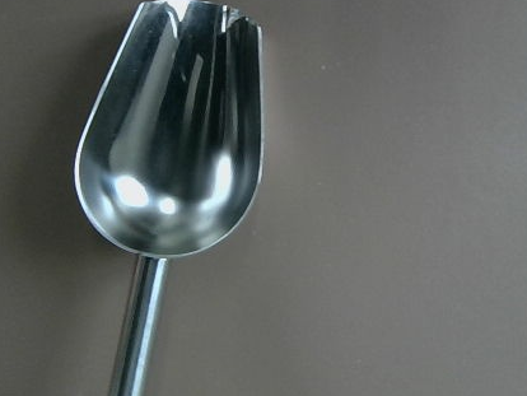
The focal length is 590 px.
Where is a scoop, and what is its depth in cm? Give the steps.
Location: (171, 143)
Edges: (76, 180), (221, 238)
Span in pixels = √((221 − 76)² + (238 − 180)²) = 156 px
Actual span ≈ 8.6 cm
Distance = focal length × actual span ÷ span in pixels = 590 × 8.6 ÷ 156 = 32.5 cm
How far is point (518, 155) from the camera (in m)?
0.352
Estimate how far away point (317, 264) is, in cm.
35.2
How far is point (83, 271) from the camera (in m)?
0.352
